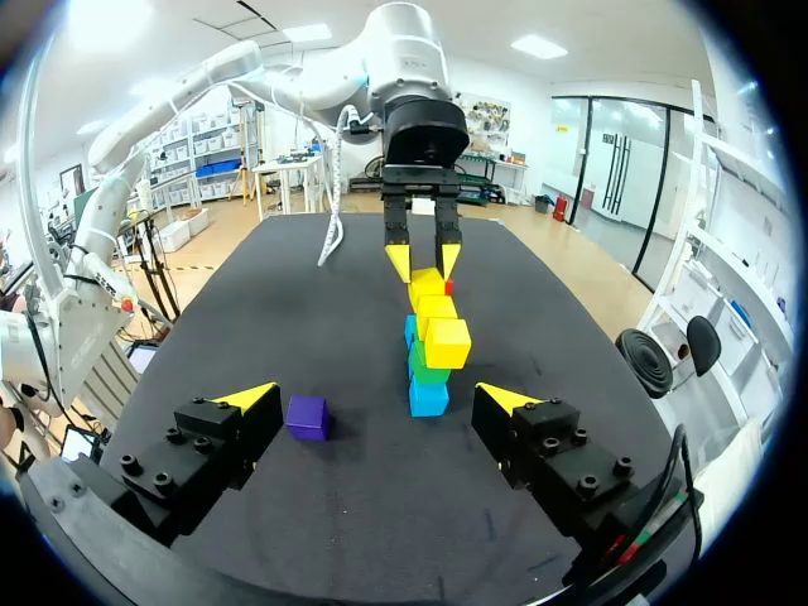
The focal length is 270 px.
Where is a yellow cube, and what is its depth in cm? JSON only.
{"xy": [447, 341], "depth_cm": 19.3}
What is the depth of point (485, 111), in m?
3.492
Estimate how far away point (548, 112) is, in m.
3.366
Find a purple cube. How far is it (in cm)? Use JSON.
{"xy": [307, 419], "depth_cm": 19.1}
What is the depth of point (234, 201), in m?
3.659
